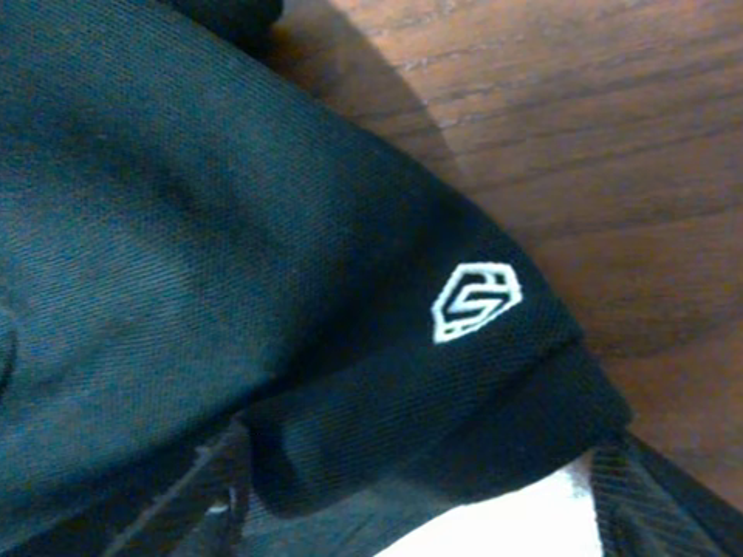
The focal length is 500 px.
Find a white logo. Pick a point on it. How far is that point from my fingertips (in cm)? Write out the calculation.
Where the fingertips would meet: at (421, 460), depth ≈ 9.5 cm
White logo: at (480, 293), depth ≈ 9.5 cm
Forward = object depth − fingertip depth = 9.5 − 9.5 = 0.0 cm
Right of the fingertips ≈ 1.1 cm
Down from the fingertips ≈ -3.2 cm
Distance = √(forward² + right² + down²) = √(0.0² + 1.1² + (-3.2)²) = 3.4 cm
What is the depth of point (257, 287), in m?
0.097
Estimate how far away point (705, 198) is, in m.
0.091
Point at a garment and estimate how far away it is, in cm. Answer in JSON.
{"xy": [212, 269], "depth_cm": 9.6}
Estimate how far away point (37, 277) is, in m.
0.102
